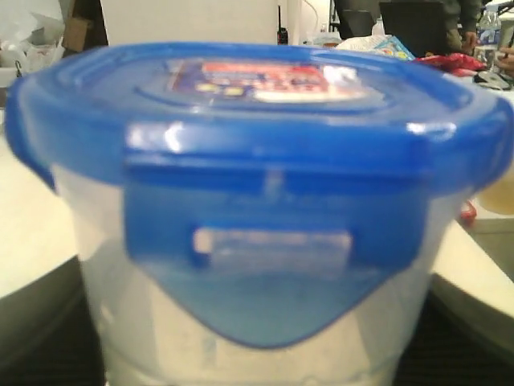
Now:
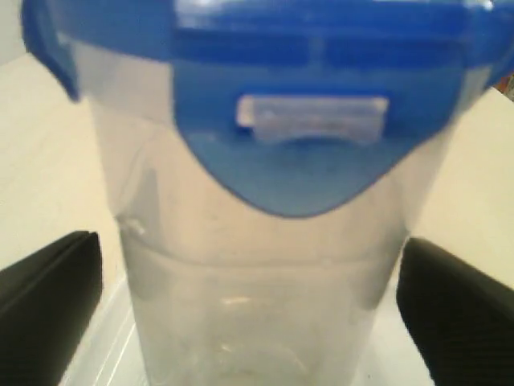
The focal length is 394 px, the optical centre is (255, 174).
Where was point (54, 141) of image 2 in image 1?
out of view
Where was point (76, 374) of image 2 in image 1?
out of view
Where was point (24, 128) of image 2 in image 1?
out of view
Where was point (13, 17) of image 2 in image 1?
out of view
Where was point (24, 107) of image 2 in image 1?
out of view
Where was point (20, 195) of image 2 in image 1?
out of view
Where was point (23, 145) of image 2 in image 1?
out of view
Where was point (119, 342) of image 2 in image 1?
out of view
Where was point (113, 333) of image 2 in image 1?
out of view
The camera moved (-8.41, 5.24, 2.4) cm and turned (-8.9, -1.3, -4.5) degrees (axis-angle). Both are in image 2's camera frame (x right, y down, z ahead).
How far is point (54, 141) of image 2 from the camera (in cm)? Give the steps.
In image 1: out of view, so can't triangulate
Estimated depth ≈ 36.5 cm
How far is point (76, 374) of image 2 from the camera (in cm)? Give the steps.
In image 1: out of view, so can't triangulate
Estimated depth ≈ 17.9 cm
